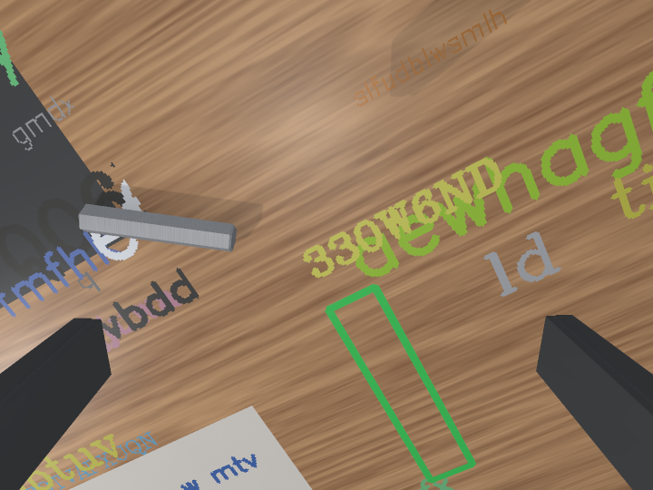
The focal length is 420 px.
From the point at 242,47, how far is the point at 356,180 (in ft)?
0.176

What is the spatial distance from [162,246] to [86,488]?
0.398 feet

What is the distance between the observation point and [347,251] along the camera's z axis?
0.481 feet

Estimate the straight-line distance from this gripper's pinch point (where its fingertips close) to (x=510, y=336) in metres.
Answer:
0.095

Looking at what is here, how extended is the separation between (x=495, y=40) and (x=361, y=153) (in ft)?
0.169

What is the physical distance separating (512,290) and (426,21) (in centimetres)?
9.5

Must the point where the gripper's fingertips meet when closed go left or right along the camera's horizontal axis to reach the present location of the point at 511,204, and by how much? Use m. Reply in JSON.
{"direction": "right", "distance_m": 0.063}

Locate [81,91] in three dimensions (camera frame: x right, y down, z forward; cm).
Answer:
(-7.7, -4.8, 13.1)

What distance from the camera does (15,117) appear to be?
0.440 feet

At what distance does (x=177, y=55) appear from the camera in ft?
0.419

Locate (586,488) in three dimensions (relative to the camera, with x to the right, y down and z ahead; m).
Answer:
(0.111, 0.104, 0.179)

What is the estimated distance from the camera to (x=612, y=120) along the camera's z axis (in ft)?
0.432

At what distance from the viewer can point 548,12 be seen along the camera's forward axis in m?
0.123

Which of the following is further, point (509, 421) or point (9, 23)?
point (509, 421)

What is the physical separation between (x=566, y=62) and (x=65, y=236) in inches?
6.83

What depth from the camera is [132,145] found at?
13.6cm

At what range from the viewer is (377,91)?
0.130 m

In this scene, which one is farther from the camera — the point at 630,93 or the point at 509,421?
the point at 509,421

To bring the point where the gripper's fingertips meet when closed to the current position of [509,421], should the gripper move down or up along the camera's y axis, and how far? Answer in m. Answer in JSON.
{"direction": "down", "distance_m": 0.049}

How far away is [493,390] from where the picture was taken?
0.537 ft

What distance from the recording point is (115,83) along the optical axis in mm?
131

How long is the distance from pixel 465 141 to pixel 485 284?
2.03 inches

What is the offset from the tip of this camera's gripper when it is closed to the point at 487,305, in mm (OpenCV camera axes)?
(59, 0, 60)

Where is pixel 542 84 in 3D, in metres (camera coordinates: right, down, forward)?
(0.067, -0.049, 0.129)

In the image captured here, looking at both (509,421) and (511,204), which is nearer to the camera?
(511,204)
